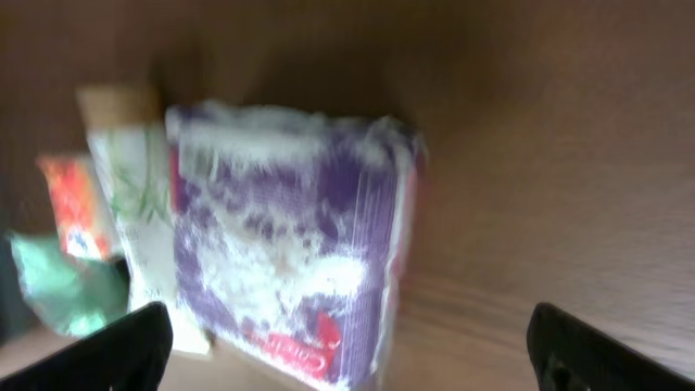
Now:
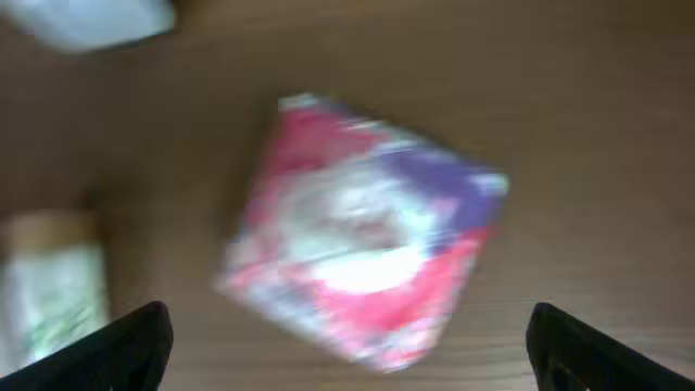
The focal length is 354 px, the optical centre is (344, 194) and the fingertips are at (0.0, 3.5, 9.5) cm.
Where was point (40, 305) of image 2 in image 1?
[113, 180]
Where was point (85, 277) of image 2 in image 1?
[147, 157]
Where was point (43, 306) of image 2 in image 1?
[115, 181]
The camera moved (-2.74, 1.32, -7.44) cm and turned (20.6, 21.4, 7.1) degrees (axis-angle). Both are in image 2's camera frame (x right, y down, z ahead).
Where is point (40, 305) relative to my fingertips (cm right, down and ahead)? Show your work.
In image 1: (113, 180)
Lens distortion: small
With the camera's turn undone = (113, 180) rotated by (-20.6, -21.4, -7.1) degrees = (-183, 396)
Shift in x = -183 - 40 = -223 px
Pixels from centre = -183 - 344 = -527 px
Depth = (focal length * move right - pixels from centre * move ahead) / shift = (354 * (-2.74) - (-527) * (-7.44)) / (-223) = (-969.96 - 3920.88) / (-223) = -4890.84 / (-223) = 21.9 cm
Right of the camera: about -19.1 cm
Down from the camera: about 7.0 cm
From the fingertips = (right, down, depth) - fingertips = (-19.1, 7.0, 21.9) - (0.0, 3.5, 9.5) = (-19.1, 3.5, 12.4) cm
Would closing now pinch that exact spot? no
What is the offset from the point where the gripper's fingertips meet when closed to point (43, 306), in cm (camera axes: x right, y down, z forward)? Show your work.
In image 1: (115, 181)
Lens distortion: small
With the camera's turn undone = (115, 181) rotated by (-20.6, -21.4, -7.1) degrees = (-179, 397)
Shift in x = -179 - 43 = -222 px
Pixels from centre = -179 - 344 = -523 px
Depth = (focal length * move right - pixels from centre * move ahead) / shift = (354 * (-2.74) - (-523) * (-7.44)) / (-222) = (-969.96 - 3891.12) / (-222) = -4861.08 / (-222) = 21.9 cm
Right of the camera: about -18.9 cm
Down from the camera: about 7.1 cm
From the fingertips = (right, down, depth) - fingertips = (-18.9, 7.1, 21.9) - (0.0, 3.5, 9.5) = (-18.9, 3.6, 12.4) cm
Would closing now pinch that exact spot? no
